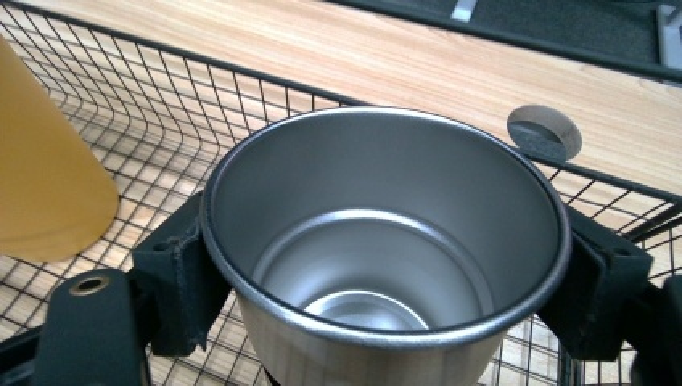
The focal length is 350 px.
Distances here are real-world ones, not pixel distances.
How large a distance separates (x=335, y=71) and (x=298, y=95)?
3.5 cm

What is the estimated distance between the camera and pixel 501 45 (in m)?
0.277

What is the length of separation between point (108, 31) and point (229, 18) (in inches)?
5.57

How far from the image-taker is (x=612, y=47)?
125.6 centimetres

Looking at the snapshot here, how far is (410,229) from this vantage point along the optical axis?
11.1cm

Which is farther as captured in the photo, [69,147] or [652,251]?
[652,251]

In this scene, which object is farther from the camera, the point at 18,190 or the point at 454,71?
the point at 454,71

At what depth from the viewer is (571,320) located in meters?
0.073

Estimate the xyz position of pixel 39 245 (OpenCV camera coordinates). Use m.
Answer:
(-0.140, 0.024, 0.161)

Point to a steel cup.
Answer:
(386, 242)

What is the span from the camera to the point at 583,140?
23.2cm

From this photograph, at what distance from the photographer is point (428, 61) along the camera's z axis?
0.266 metres

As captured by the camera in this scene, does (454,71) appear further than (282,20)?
No

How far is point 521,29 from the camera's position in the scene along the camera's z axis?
1.290 meters

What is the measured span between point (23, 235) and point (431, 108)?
235 millimetres

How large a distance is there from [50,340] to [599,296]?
0.093m

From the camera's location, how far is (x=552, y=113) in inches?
9.70

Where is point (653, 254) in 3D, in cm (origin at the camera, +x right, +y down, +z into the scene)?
(17.7, 3.4, 19.5)
